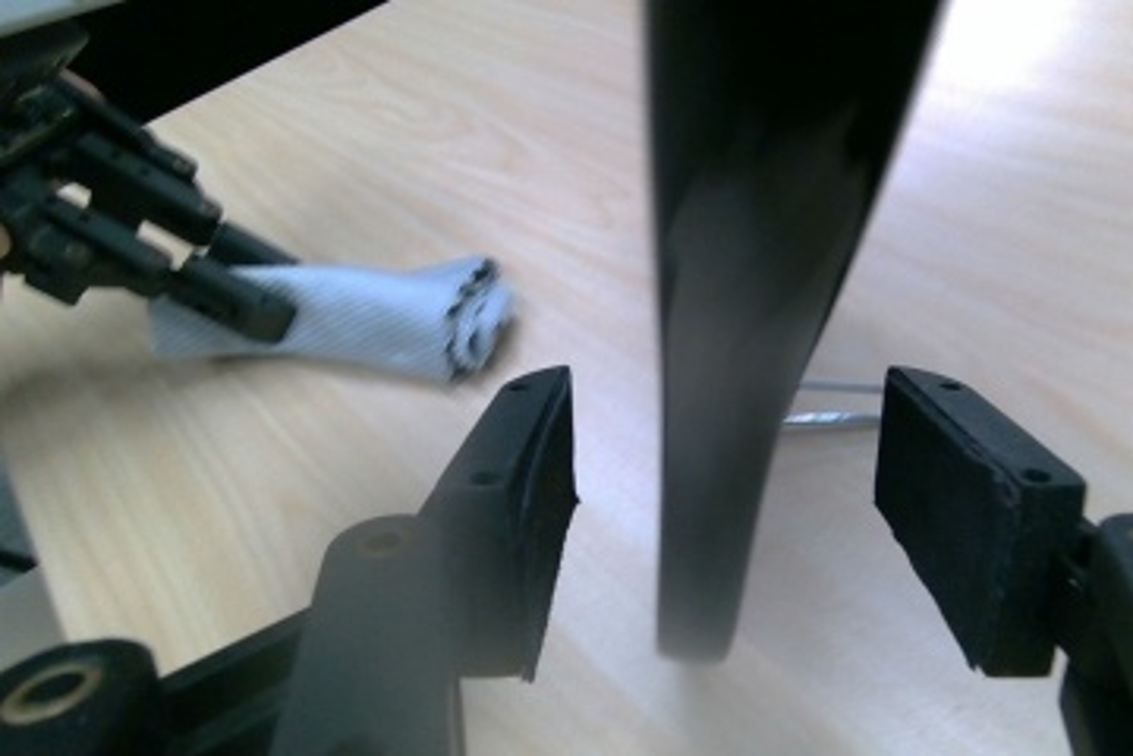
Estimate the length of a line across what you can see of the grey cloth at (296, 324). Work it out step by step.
Real span: about 13.6 cm
Opposite edges: (153, 329), (511, 317)
Apparent span = sqrt((511 - 153)^2 + (329 - 317)^2) = 358 px
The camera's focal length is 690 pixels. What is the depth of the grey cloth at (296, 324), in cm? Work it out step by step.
Distance = focal length * real span / apparent span = 690 * 13.6 / 358 = 26.2 cm
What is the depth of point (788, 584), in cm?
18.5
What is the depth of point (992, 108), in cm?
30.7
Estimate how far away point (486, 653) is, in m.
0.076
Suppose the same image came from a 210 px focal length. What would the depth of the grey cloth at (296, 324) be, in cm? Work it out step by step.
Distance = focal length * real span / apparent span = 210 * 13.6 / 358 = 8.0 cm
